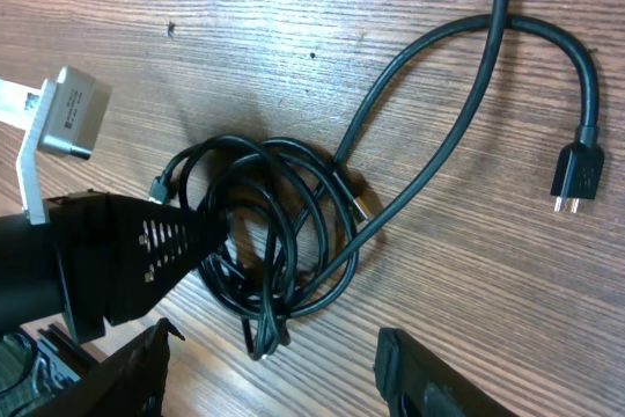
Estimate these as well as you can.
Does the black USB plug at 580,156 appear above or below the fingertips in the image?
above
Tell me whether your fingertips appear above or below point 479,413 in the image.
above
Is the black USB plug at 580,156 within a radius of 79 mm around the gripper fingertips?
no
